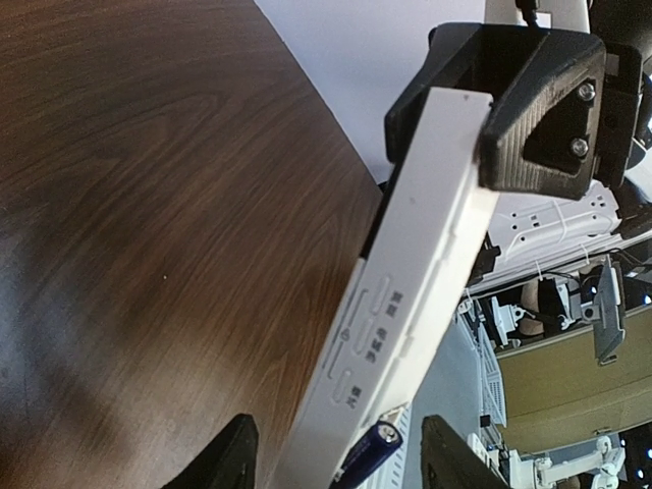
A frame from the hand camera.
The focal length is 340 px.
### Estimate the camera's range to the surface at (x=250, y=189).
about 0.291 metres

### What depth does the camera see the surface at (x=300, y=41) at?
about 0.478 metres

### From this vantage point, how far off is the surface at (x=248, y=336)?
about 0.235 metres

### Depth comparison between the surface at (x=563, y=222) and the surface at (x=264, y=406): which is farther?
the surface at (x=563, y=222)

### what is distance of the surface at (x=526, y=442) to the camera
about 2.170 metres

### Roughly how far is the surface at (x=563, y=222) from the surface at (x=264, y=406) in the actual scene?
about 0.398 metres

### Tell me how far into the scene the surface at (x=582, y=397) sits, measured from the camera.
about 1.973 metres

